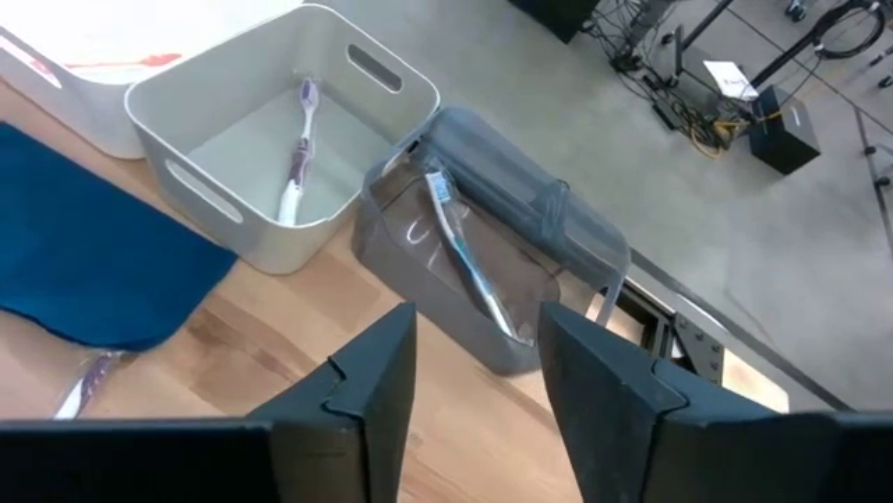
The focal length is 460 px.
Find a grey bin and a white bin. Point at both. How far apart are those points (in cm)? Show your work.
Grey bin: pixel (550, 250), depth ≈ 42.8 cm
White bin: pixel (215, 112), depth ≈ 34.6 cm
Offset in the image plane ≈ 29.4 cm
Depth offset = 42.8 - 34.6 = 8.2 cm
Straight-line distance = √(offset in the image plane² + depth offset²) = √(29.4² + 8.2²) = 30.5 cm
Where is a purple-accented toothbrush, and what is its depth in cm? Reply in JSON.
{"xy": [302, 154], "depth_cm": 37.8}
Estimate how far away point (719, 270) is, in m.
2.08
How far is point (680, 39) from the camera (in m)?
2.92
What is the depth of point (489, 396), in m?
0.34
